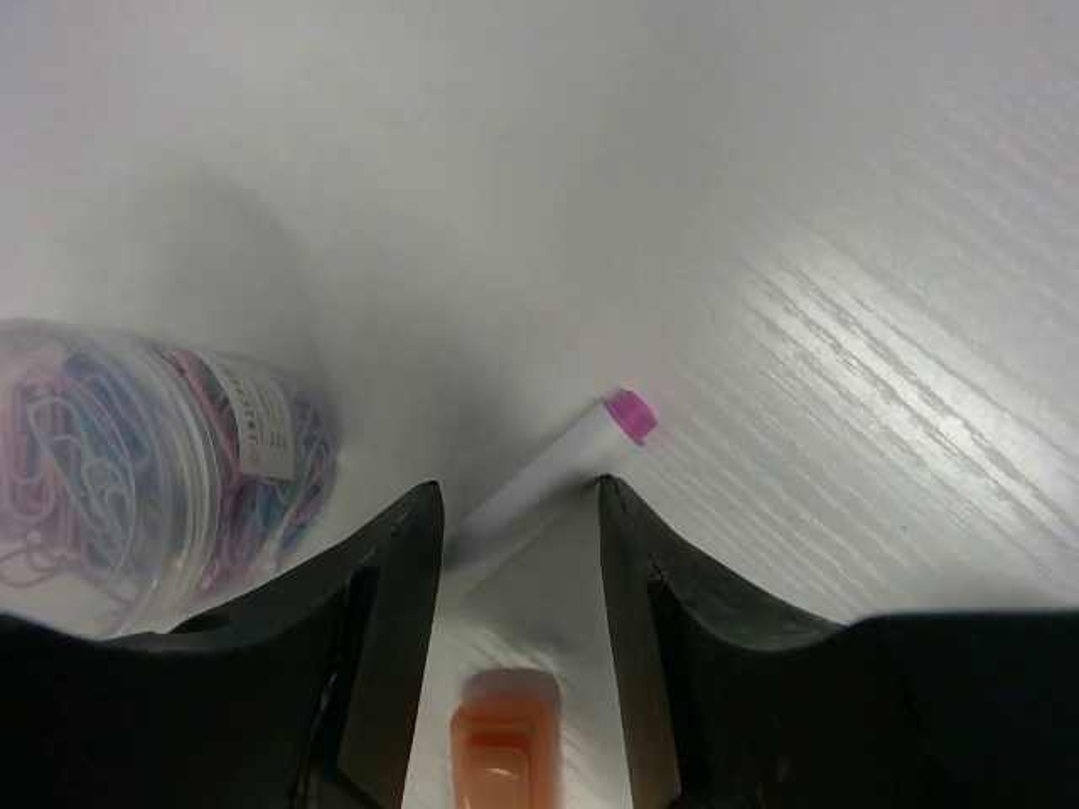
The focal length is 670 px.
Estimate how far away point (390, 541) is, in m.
0.105
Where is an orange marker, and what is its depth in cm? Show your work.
Location: (503, 740)
Edge pixels: (452, 750), (557, 750)
Size in pixels = 557 − 452 = 105 px
Actual size ≈ 2.4 cm
Depth = focal length × actual size ÷ size in pixels = 670 × 2.4 ÷ 105 = 15.3 cm
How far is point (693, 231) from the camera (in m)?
0.144
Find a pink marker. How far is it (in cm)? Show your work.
Location: (601, 442)
Edge pixels: (519, 474), (555, 516)
Size in pixels = √((555 − 519)² + (516 − 474)²) = 55 px
Actual size ≈ 1.3 cm
Depth = focal length × actual size ÷ size in pixels = 670 × 1.3 ÷ 55 = 15.8 cm
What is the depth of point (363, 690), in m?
0.080
